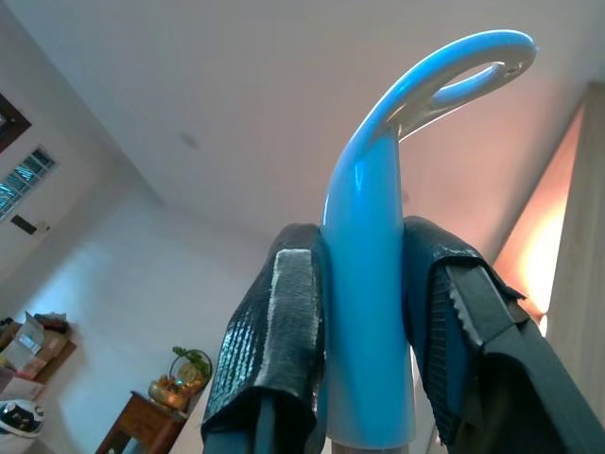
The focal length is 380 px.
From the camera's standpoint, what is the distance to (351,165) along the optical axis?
0.093 m

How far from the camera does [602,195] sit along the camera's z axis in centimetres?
82.0

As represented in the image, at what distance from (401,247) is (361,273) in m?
0.011

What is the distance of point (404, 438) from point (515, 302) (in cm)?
4.2

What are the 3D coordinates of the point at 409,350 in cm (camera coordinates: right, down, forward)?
(2.4, 2.9, 8.6)

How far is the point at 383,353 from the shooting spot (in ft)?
0.269

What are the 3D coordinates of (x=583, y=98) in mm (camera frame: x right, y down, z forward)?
(675, -295, 917)

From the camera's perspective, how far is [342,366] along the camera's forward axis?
0.271 feet

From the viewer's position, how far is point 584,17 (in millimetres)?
825

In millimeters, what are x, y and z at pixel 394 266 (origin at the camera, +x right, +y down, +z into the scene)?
(20, 10, 85)

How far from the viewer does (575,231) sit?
83.0 centimetres

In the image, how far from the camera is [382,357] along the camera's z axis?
3.22 inches

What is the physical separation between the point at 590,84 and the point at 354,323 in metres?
1.118

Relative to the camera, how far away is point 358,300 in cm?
8.3

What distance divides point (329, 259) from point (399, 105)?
0.136ft

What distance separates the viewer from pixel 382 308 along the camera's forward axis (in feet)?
0.273

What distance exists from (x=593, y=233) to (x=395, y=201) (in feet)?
3.058
